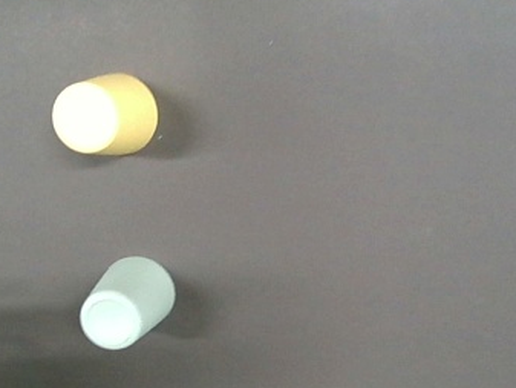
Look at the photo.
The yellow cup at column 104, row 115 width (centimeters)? Approximately 6.8 centimeters
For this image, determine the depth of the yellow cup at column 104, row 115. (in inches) Approximately 19.0 inches
